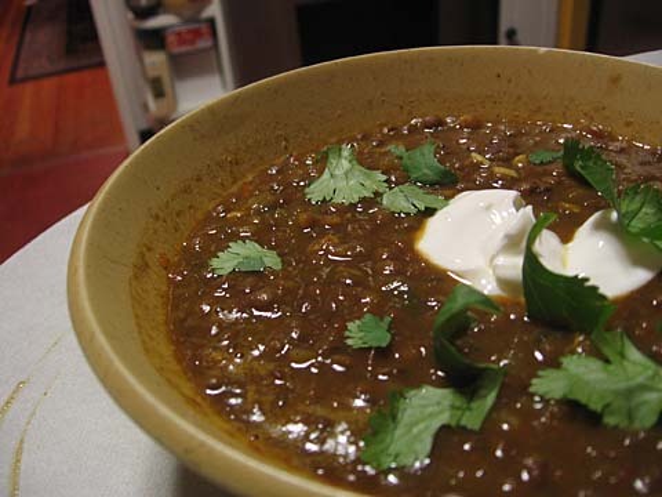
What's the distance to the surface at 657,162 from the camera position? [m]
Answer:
0.346 metres
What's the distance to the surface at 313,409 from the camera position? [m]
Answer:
0.281 metres
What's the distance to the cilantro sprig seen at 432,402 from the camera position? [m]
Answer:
0.272 metres
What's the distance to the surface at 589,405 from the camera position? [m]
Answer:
0.267 metres
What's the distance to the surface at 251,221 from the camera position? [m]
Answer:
0.336 metres
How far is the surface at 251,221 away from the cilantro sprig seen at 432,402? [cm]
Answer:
9.1 centimetres
